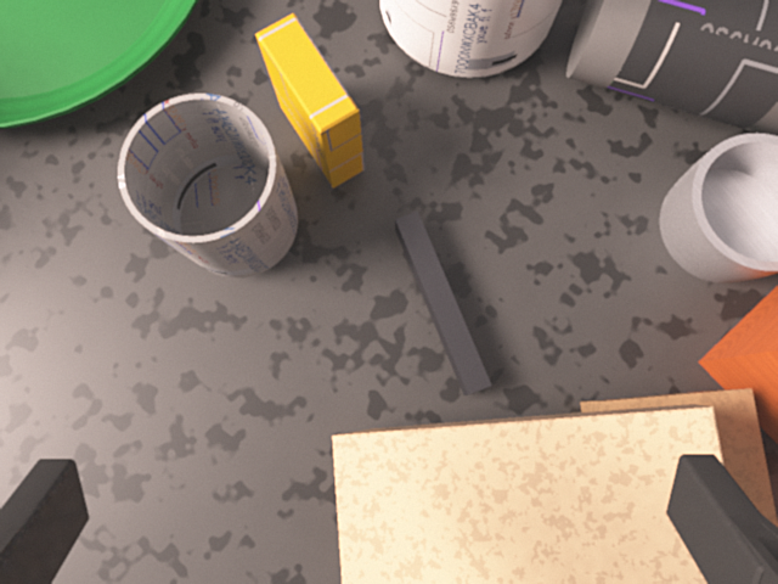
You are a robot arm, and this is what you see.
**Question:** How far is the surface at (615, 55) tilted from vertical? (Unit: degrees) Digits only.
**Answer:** 24

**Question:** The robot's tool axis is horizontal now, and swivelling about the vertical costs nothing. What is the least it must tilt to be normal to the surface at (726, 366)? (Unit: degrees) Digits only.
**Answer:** 0

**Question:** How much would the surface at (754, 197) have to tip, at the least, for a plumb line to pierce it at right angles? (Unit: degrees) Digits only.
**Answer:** 0

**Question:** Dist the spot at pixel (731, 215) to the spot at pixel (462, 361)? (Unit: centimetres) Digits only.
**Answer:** 12.1

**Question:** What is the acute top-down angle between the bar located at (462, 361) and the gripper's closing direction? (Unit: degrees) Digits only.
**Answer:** 69

